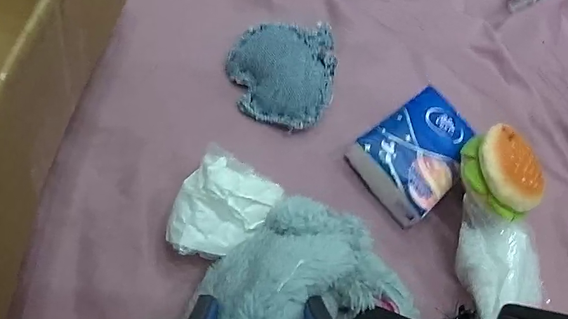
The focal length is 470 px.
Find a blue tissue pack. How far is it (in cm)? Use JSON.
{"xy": [407, 159], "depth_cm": 23.5}
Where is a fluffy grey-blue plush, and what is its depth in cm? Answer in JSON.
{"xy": [308, 251], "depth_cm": 16.1}
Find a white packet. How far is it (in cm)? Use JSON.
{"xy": [495, 259], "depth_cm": 21.2}
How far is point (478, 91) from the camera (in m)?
0.303
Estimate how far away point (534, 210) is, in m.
0.272
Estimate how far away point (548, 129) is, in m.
0.314
